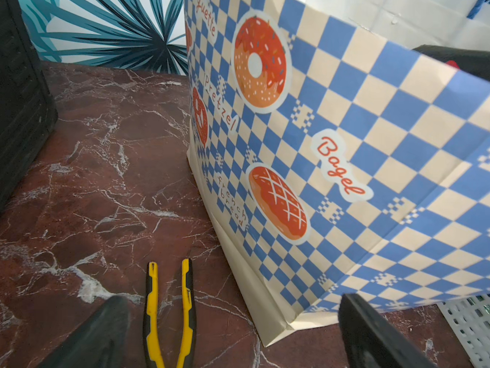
When listing objects in order starting from the image's left edge, does the pliers at (x=151, y=345) come after or before the gripper?
[A] after [B] before
=> B
Would turning the camera right reduce the error in centring the bag at (x=391, y=181)?
[A] no [B] yes
=> B
